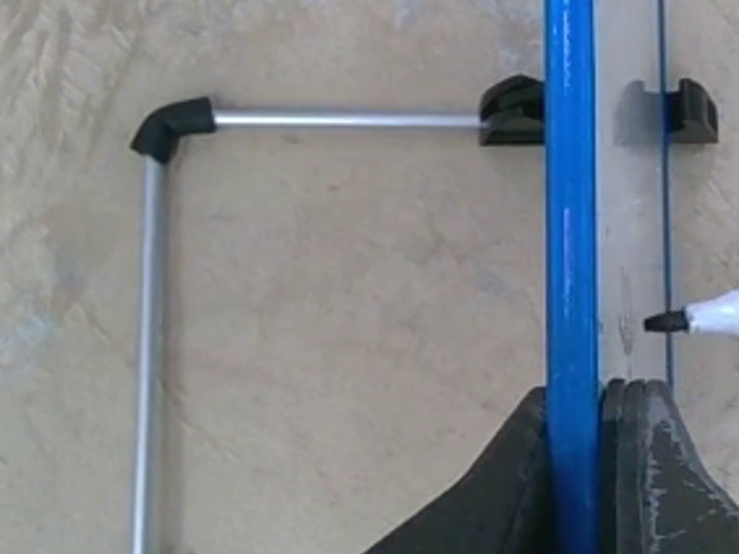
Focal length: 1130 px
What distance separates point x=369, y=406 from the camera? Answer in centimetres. 34.2 cm
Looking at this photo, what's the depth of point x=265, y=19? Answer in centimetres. 35.7 cm
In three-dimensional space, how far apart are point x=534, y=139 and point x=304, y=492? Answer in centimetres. 12.4 cm
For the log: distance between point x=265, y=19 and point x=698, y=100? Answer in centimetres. 13.5 cm
